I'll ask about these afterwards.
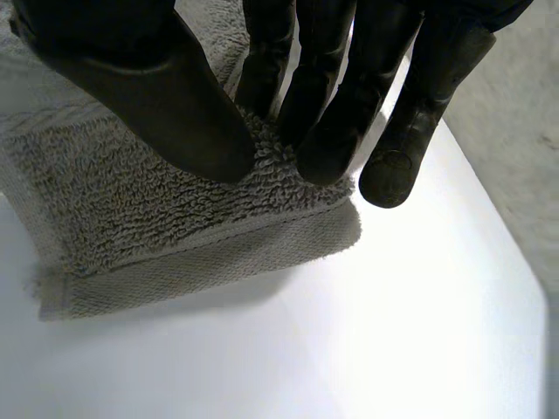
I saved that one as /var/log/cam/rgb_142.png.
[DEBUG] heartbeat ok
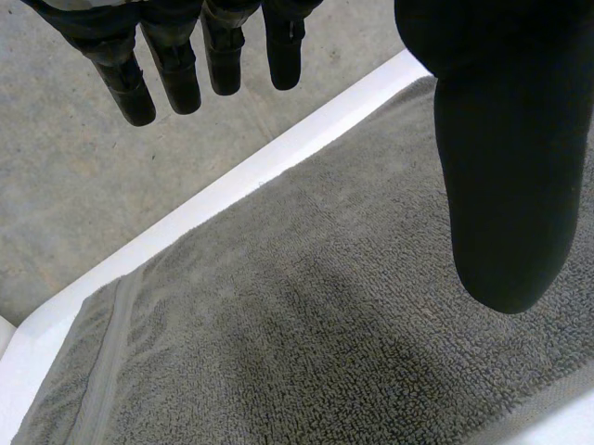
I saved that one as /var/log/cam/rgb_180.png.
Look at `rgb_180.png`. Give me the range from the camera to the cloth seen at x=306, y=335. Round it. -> 22 centimetres
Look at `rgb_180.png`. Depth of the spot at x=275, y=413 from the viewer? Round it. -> 19 centimetres
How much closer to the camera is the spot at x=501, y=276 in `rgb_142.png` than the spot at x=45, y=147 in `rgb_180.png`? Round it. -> 11 centimetres
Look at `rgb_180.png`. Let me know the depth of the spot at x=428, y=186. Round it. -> 29 centimetres
